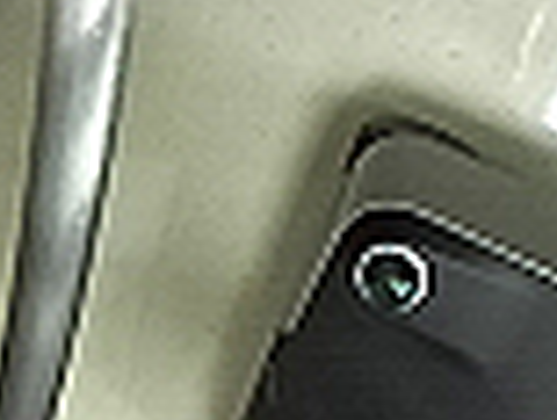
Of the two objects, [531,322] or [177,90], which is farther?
[177,90]

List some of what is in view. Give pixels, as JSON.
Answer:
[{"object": "steel bar", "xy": [68, 191]}]

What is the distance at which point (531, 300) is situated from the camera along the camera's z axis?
444 millimetres

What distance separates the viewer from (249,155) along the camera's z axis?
2.615 feet

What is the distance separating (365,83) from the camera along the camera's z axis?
2.375ft

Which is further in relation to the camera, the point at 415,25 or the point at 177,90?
the point at 177,90

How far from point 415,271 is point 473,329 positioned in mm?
60

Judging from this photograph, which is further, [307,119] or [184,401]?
[184,401]

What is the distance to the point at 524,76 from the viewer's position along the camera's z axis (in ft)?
2.194

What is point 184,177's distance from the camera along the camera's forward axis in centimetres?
83.8

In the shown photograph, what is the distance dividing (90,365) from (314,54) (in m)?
0.590

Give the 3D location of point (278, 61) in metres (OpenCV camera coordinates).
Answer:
(0.001, -0.169, 0.749)

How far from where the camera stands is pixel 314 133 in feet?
2.496

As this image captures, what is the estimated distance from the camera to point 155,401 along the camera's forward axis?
0.982 metres

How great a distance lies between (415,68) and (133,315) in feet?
1.714

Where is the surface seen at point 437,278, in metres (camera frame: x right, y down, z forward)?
(0.115, 0.050, 0.467)

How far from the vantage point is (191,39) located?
2.543 feet

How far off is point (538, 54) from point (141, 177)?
50.0 cm
